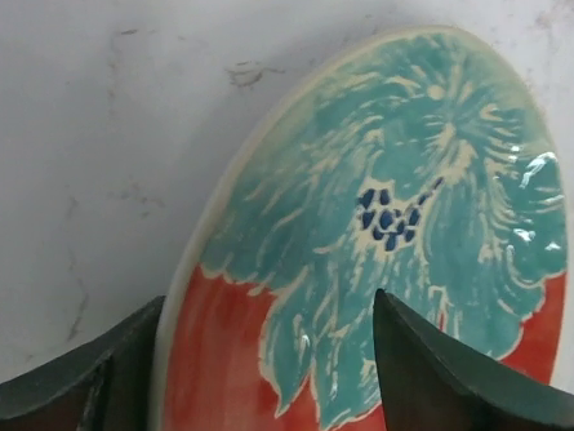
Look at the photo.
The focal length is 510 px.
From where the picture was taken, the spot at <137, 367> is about 4 inches away.
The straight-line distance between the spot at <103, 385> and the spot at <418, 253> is 5 inches.
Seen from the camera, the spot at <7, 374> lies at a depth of 5 inches.
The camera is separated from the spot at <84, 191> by 5 inches.
